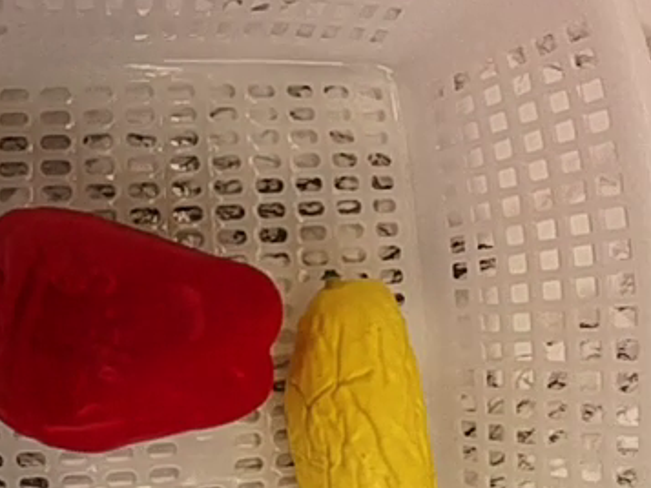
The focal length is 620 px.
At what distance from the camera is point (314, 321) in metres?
0.200

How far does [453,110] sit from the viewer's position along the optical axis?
23.6cm

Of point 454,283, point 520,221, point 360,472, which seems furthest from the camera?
point 454,283

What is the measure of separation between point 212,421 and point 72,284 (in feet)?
0.185

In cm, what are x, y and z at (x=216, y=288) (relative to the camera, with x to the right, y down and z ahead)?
(-3.0, 1.2, 16.9)

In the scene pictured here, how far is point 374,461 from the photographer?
18.7 cm

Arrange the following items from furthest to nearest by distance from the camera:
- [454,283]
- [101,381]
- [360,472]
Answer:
[454,283]
[360,472]
[101,381]

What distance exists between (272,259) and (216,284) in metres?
0.064

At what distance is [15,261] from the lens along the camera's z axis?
0.482 ft

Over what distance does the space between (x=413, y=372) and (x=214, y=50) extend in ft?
0.452

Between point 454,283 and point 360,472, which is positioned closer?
point 360,472

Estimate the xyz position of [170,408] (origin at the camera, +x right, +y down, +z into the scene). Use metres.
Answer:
(-0.041, 0.044, 0.157)

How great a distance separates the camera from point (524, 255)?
214 mm

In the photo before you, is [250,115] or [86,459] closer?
[86,459]

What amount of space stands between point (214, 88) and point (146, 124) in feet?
0.099

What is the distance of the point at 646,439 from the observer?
6.79 inches

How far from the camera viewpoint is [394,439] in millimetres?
188

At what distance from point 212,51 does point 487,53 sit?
104mm

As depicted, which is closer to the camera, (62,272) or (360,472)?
(62,272)

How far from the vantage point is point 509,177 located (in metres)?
0.217

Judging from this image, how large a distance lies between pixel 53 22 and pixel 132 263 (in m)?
0.099

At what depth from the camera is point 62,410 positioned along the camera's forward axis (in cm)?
13.9

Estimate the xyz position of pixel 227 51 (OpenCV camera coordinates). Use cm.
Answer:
(-3.7, -7.4, 22.6)
